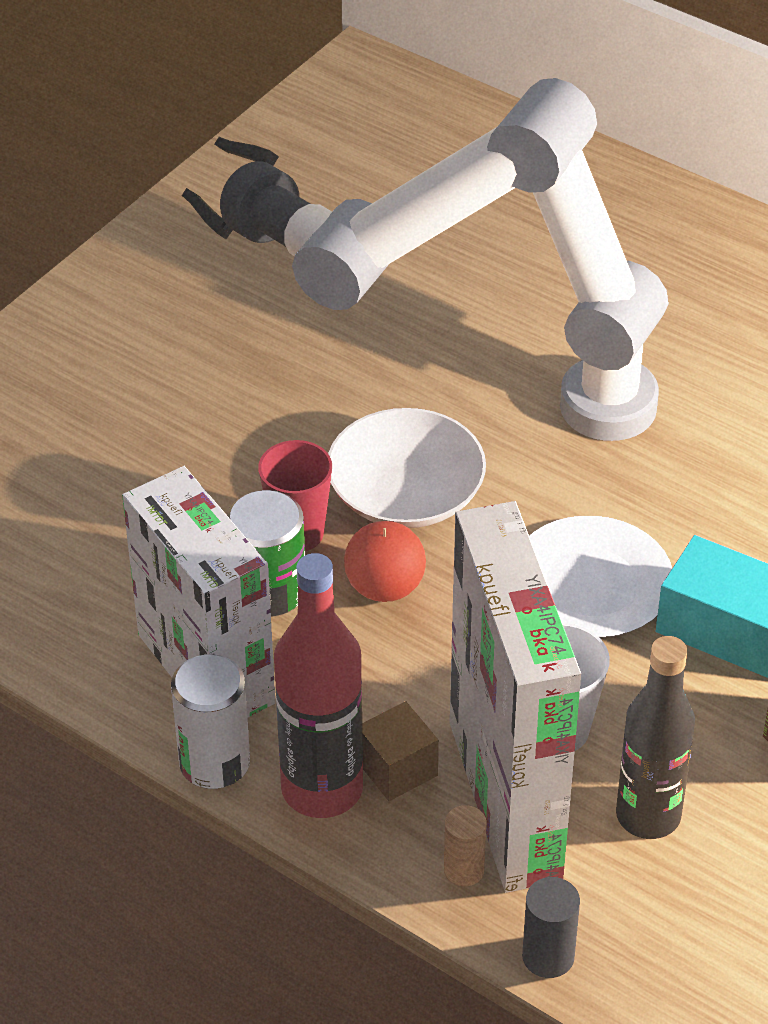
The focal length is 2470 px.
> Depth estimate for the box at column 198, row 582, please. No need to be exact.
Depth: 7 ft.
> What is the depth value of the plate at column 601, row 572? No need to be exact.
It's 8 ft away.
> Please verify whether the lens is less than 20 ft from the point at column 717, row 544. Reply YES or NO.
YES.
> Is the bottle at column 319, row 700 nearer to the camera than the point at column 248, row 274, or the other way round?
The bottle at column 319, row 700, it seems.
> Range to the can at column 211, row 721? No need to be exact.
That's 7 ft.
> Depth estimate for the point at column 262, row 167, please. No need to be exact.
Around 8 ft.
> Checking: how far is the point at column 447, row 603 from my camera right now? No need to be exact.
The camera is 8 ft from the point at column 447, row 603.
